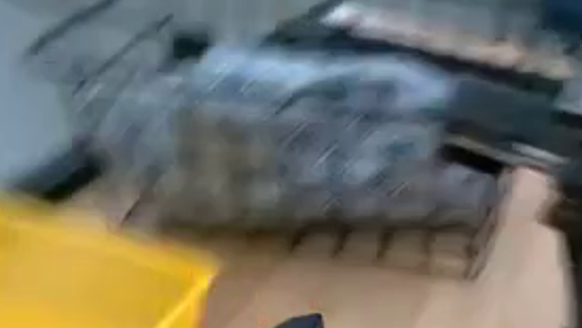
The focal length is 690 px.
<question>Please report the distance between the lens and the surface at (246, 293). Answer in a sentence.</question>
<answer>The depth of the surface at (246, 293) is 40.7 centimetres.</answer>
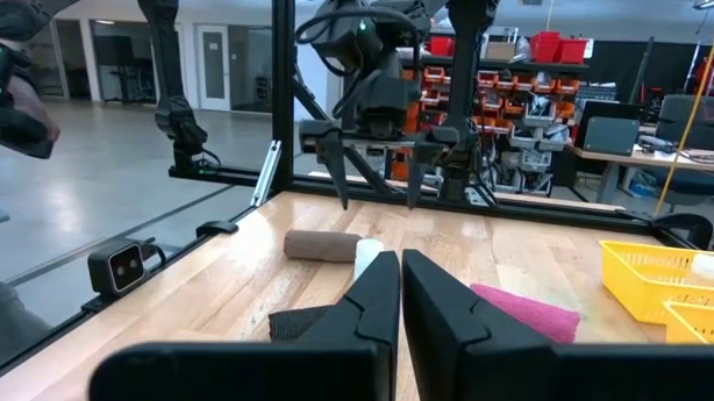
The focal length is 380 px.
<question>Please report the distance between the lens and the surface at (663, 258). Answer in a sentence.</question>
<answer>The depth of the surface at (663, 258) is 49.6 centimetres.</answer>
